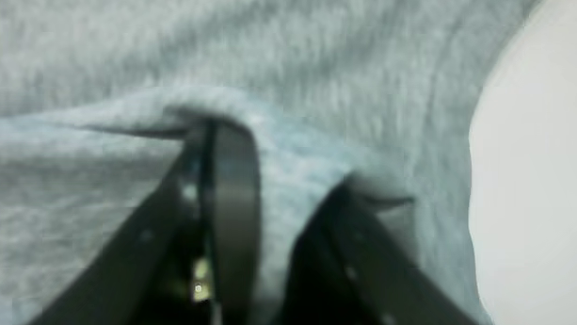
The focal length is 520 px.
the point at (473, 218) or the point at (423, 310) nearer to camera point at (423, 310)
Distance of the point at (430, 192) from the lens? Give it in m. A rough figure will do. Number only. 0.17
Work out how far the point at (551, 40) is from the camera's viewpoint. Give it in m. A rough figure will do. Number only. 0.19
How much distance separates the camera from the point at (26, 163)? Give it in m. A rough figure will do. Number only. 0.15
The point at (40, 185) closer than 0.2m to the lens? yes
